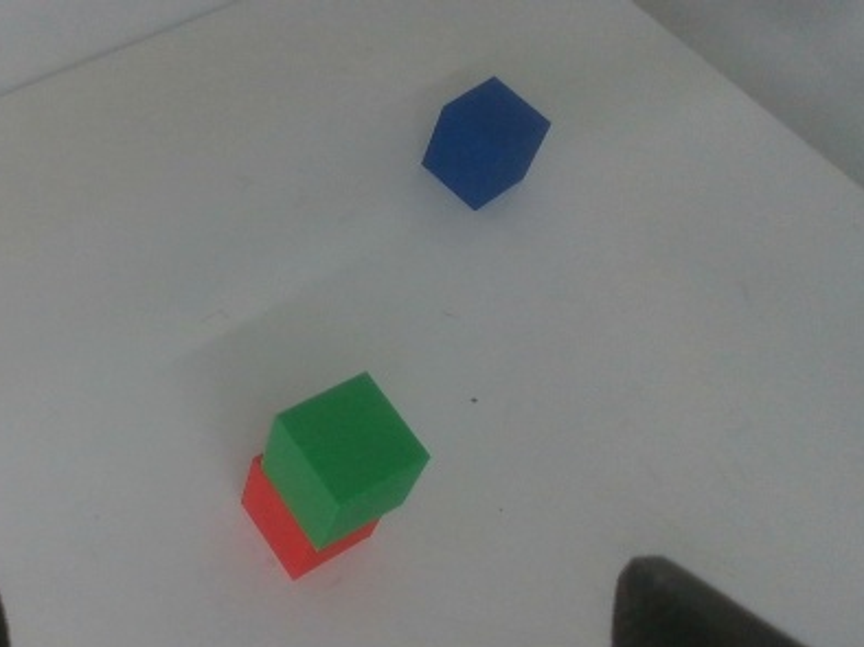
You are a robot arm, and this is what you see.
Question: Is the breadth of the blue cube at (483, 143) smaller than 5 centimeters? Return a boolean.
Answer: false

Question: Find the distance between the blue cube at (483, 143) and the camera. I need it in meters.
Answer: 0.620 meters

